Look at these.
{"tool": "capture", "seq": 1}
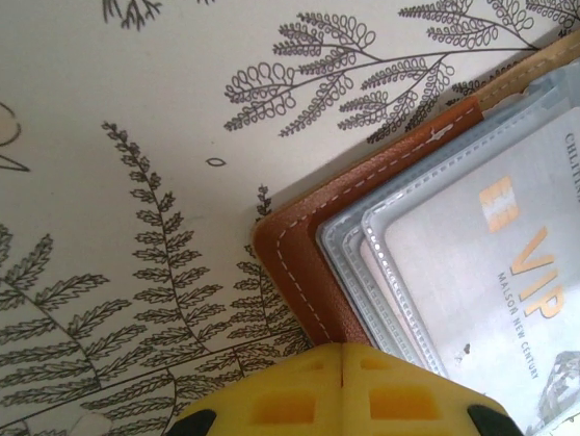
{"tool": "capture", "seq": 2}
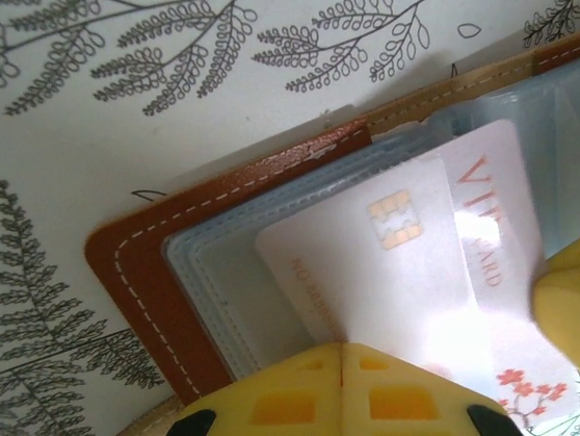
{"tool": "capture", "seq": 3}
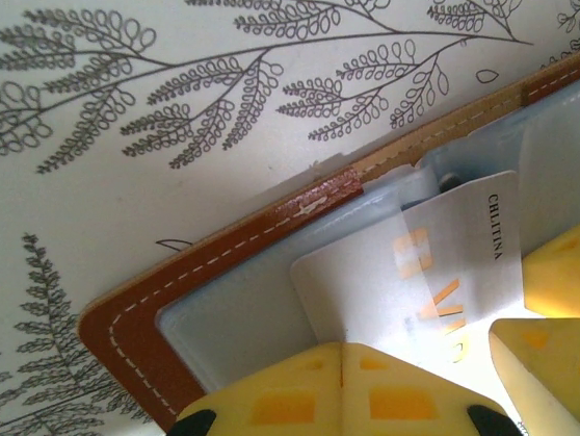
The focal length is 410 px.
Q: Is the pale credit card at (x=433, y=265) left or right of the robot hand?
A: right
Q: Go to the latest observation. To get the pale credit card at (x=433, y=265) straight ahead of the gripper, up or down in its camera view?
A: up
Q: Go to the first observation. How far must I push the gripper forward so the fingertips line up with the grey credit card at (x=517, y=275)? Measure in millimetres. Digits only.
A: 11
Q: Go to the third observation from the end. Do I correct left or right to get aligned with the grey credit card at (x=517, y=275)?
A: right
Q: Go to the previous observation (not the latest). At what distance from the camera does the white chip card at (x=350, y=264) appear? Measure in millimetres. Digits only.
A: 84
